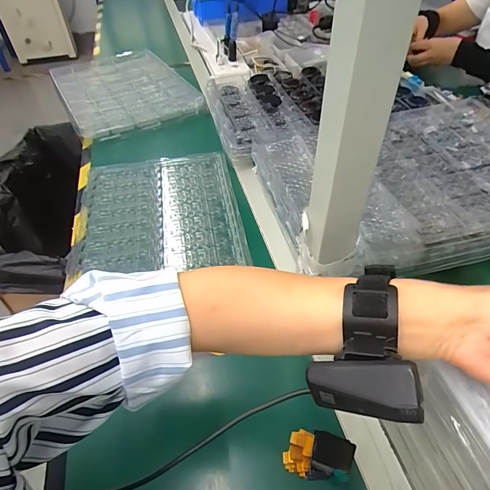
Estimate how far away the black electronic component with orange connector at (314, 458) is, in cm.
34.0
